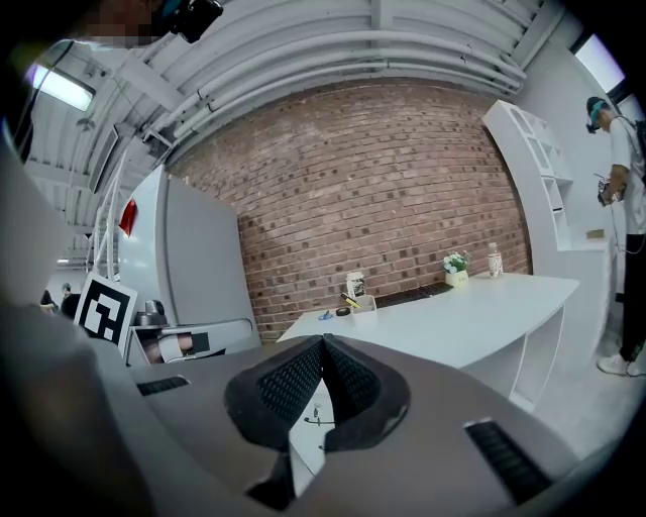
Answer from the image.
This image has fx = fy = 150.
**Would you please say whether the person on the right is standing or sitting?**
Standing

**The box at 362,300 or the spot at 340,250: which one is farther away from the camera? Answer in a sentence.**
When the box at 362,300 and the spot at 340,250 are compared by camera distance, the farther is the spot at 340,250.

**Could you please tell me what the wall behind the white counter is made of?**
Brick

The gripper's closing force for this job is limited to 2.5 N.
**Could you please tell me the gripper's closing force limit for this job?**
2.5 N

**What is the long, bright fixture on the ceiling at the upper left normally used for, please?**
Lighting the room

